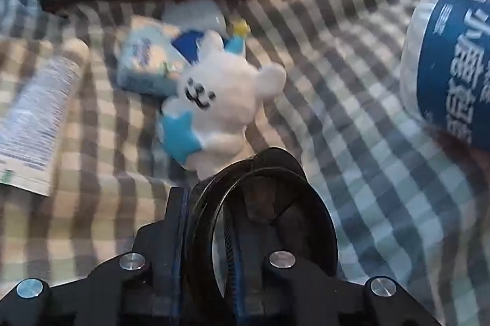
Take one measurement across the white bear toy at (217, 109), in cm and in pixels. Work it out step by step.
Real size: about 6.1 cm
Edges: (184, 167), (246, 61)
Size in the image = sqrt((246 - 184)^2 + (167 - 61)^2) = 123 px
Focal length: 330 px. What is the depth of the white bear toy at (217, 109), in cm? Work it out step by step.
Depth = focal length * real size / size in the image = 330 * 6.1 / 123 = 16.4 cm
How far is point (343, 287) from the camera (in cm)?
7.0
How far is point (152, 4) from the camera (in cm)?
25.9
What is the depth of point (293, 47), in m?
0.244
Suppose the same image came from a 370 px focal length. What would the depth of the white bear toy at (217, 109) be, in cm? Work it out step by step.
Depth = focal length * real size / size in the image = 370 * 6.1 / 123 = 18.3 cm
